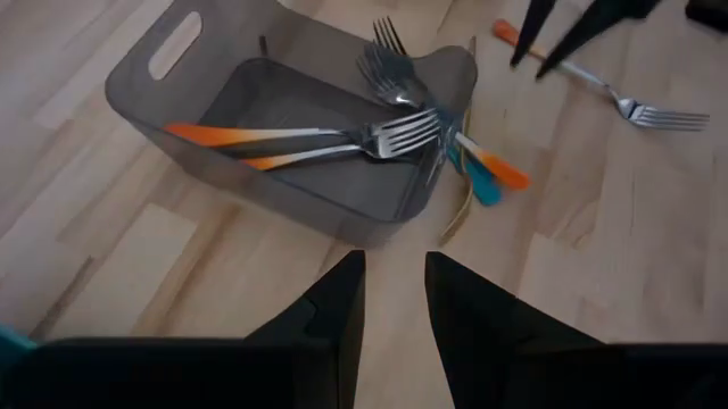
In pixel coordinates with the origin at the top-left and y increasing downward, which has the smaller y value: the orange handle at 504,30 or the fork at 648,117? The orange handle
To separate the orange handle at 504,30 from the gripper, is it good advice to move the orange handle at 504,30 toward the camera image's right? Yes
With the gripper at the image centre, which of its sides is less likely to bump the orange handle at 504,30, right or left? Left
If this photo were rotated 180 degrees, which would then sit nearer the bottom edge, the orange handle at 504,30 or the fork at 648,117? The orange handle
